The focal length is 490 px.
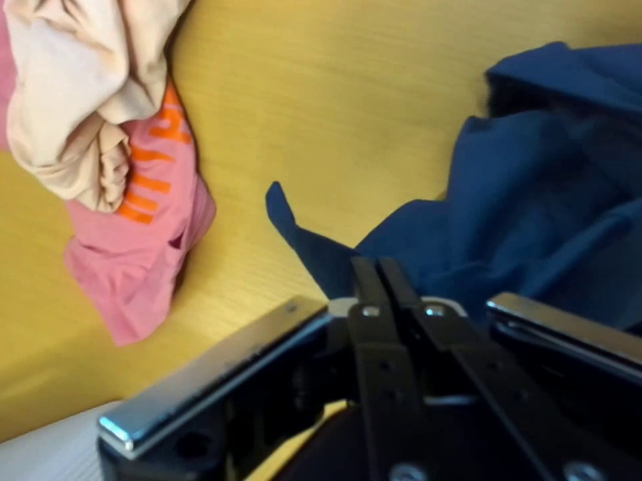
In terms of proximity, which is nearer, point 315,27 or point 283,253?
point 315,27

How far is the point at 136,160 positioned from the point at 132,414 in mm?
332

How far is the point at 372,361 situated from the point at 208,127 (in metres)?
0.315

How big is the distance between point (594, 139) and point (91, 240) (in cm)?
37.9

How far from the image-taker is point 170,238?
15.69 inches

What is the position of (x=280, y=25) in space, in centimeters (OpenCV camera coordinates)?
(-2.8, -15.0, 34.1)

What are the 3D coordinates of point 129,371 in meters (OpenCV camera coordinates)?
(-0.185, 0.127, 0.464)

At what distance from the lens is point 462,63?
0.316 metres

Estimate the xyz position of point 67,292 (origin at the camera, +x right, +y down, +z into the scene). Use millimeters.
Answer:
(-246, 50, 463)

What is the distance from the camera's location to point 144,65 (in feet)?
1.117

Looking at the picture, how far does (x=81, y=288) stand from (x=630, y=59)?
0.435 meters

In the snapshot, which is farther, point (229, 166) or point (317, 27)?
point (229, 166)

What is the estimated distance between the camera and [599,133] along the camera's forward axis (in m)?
0.262

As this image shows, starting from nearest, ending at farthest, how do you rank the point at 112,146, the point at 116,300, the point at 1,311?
the point at 112,146 < the point at 116,300 < the point at 1,311

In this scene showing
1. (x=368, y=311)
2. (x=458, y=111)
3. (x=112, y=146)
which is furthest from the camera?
(x=112, y=146)

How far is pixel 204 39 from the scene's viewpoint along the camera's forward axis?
0.358m

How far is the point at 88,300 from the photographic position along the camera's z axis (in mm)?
458

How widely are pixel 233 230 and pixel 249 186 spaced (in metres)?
0.040

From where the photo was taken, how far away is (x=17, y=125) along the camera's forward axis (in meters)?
0.345

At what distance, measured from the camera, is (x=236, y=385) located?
97mm

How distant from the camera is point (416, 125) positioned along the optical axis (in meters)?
0.334

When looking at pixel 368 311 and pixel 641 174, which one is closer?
pixel 368 311

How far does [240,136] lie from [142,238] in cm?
12.5
